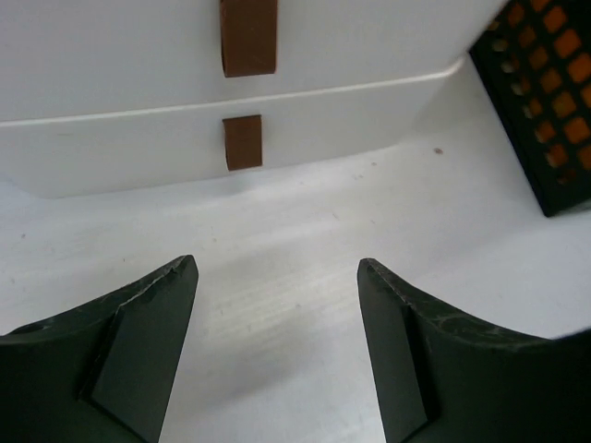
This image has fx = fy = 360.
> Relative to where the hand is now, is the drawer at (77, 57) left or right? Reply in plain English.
Compared with the jaws, the drawer at (77, 57) is off to the left.
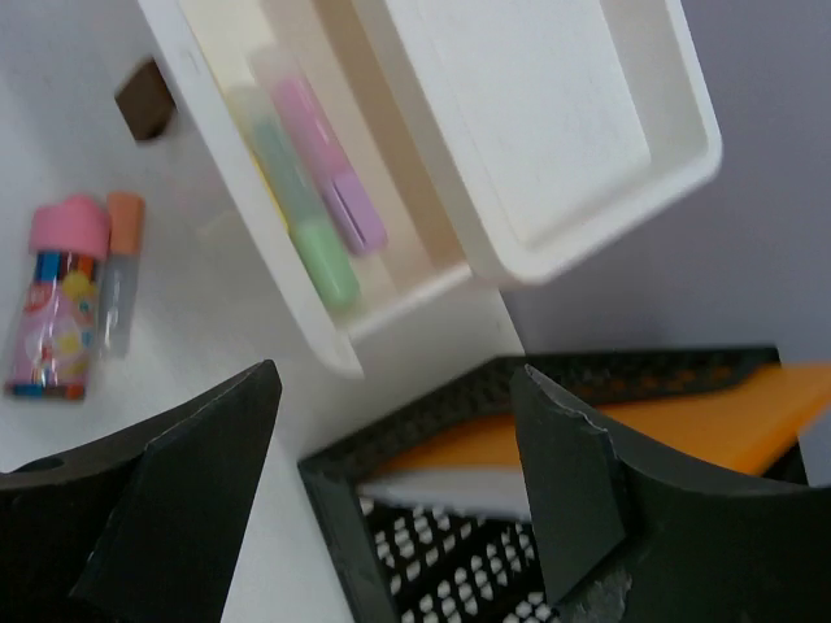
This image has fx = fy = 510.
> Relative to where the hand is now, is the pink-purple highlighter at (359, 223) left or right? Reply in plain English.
Compared with the jaws, the pink-purple highlighter at (359, 223) is off to the left.
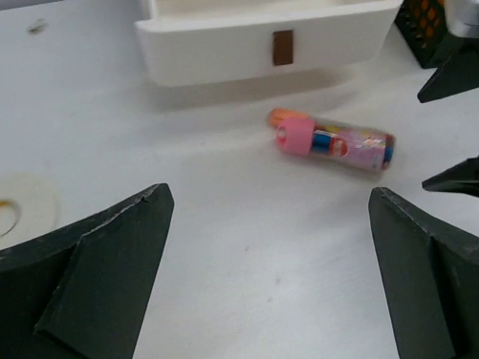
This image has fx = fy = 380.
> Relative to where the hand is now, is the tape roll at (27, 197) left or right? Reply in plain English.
Compared with the jaws, the tape roll at (27, 197) is off to the left.
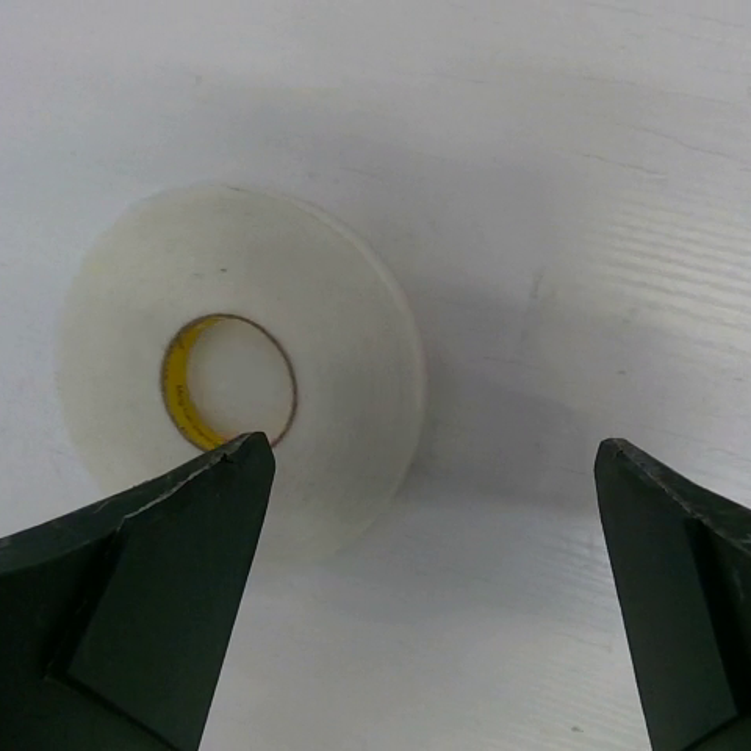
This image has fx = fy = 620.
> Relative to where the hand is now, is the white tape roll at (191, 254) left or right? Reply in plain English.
Compared with the jaws, the white tape roll at (191, 254) is off to the left.
